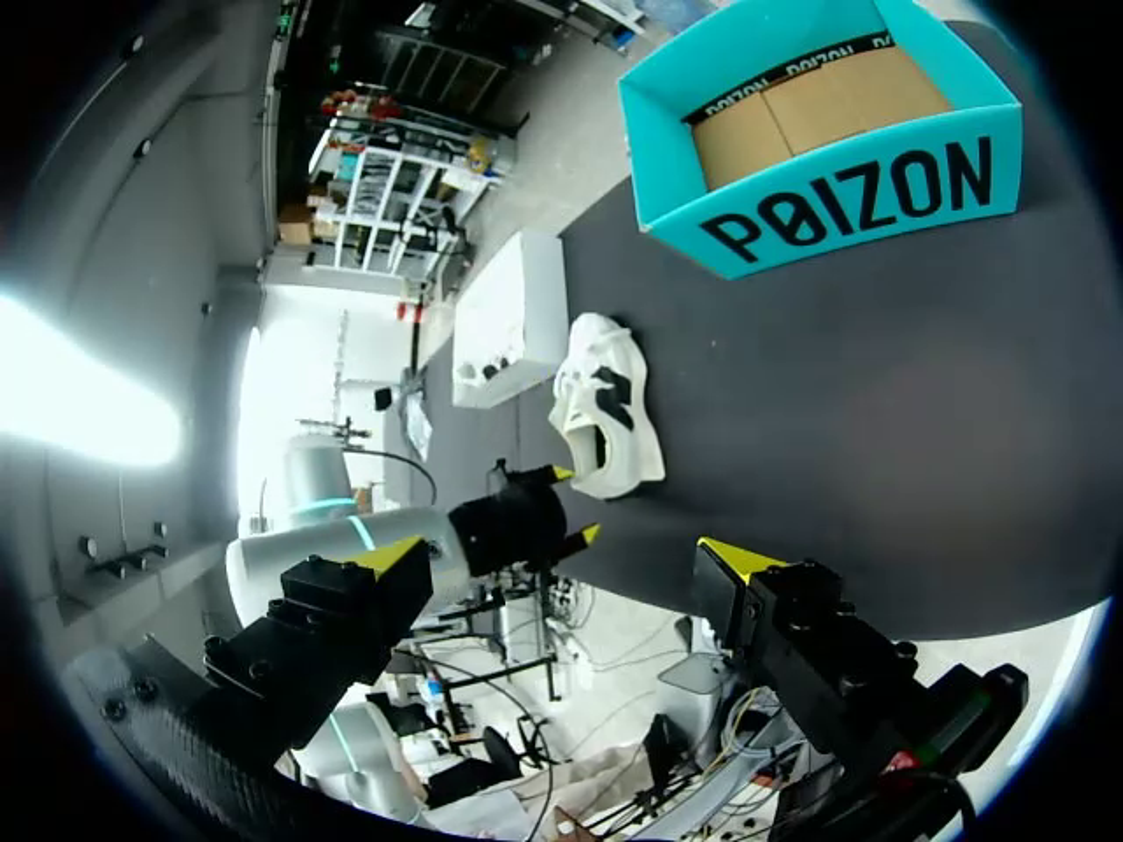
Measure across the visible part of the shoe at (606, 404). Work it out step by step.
Real size ≈ 13.7 cm
Opposite edges: (550, 414), (643, 398)
Size in the image = √((643 − 550)² + (414 − 398)²) = 94 px
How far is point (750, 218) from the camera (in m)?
0.273
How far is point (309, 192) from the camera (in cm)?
317.5
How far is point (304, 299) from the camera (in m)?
4.140
